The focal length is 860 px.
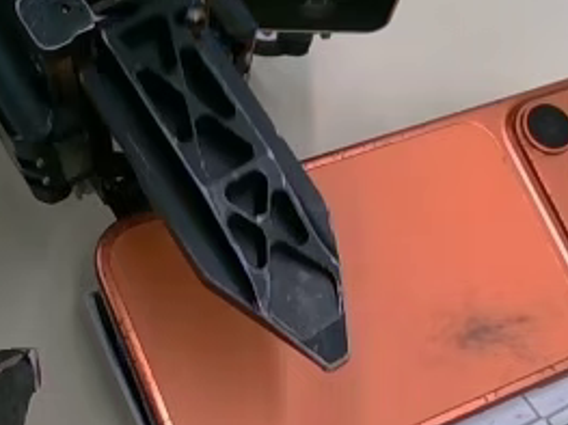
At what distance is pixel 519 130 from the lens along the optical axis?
238 millimetres

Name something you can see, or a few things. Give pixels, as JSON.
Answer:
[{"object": "phone", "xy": [407, 292]}]

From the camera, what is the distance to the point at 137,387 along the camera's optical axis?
0.203 m

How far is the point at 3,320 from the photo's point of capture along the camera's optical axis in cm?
23.5

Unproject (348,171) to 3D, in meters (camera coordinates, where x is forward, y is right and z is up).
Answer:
(0.224, 0.017, 0.010)

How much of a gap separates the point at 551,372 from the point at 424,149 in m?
0.068

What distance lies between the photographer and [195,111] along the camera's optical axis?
0.161 m

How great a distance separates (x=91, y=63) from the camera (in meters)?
0.166

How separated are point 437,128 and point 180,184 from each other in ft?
0.323

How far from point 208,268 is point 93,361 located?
0.080m

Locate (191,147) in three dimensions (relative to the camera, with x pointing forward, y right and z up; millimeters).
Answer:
(160, -17, 12)

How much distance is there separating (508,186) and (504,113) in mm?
23

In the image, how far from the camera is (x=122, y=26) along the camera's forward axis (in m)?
0.164

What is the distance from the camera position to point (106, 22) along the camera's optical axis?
0.540ft

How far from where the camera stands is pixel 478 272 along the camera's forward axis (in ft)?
0.713
